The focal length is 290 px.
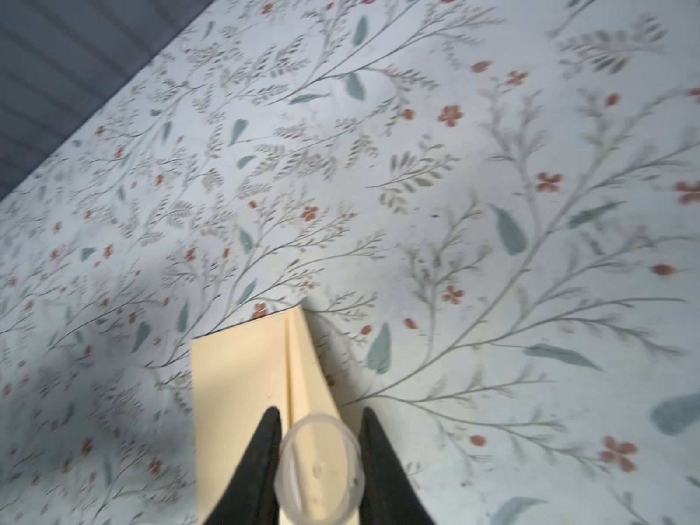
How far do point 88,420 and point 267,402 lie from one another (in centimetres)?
23.4

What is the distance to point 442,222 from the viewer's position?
212 mm

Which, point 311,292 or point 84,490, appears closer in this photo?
point 311,292

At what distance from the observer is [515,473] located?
0.567ft

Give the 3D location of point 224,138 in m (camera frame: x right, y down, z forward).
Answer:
(-0.137, -0.126, 0.304)

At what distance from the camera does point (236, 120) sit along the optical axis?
30.3 centimetres

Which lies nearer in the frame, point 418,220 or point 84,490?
point 418,220

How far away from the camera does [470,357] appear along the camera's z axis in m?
0.190

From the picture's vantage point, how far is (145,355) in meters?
0.282

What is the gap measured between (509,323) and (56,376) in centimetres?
47.8

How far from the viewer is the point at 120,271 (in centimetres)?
32.0

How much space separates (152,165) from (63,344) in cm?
23.4

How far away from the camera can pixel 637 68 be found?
0.192m

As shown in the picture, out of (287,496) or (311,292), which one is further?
(311,292)

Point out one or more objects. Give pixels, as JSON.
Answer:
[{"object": "clear cap", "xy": [318, 473]}]

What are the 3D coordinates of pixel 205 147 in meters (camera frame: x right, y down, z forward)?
(-0.162, -0.121, 0.312)

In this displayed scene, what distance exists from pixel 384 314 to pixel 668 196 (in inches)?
6.53

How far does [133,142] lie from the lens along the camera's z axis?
362 mm
